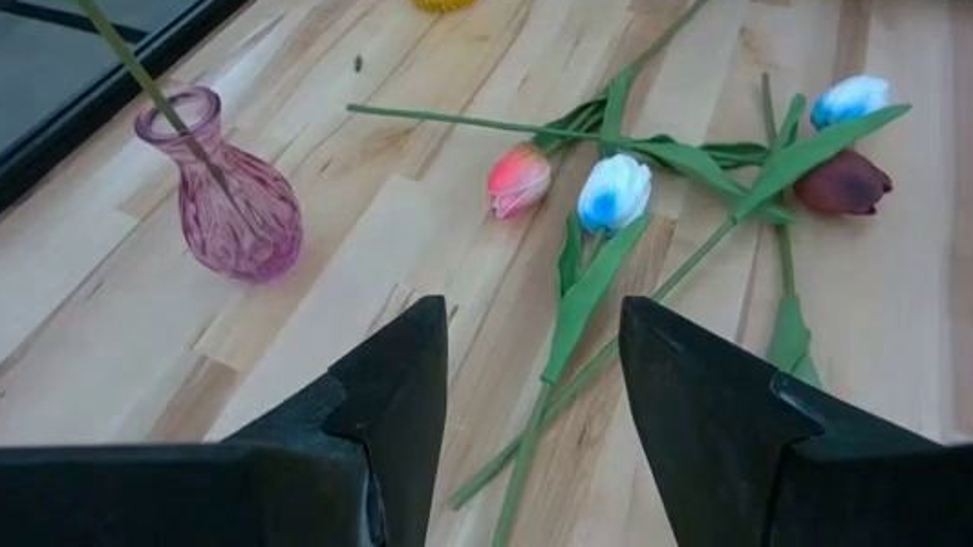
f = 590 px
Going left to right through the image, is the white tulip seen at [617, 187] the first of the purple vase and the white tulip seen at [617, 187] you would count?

No

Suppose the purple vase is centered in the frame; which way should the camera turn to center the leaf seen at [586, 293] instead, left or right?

Right

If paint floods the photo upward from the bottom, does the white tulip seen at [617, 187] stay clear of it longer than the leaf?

Yes

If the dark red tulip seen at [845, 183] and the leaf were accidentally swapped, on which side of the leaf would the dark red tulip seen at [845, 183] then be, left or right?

Left

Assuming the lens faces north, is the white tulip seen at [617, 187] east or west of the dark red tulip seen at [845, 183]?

West

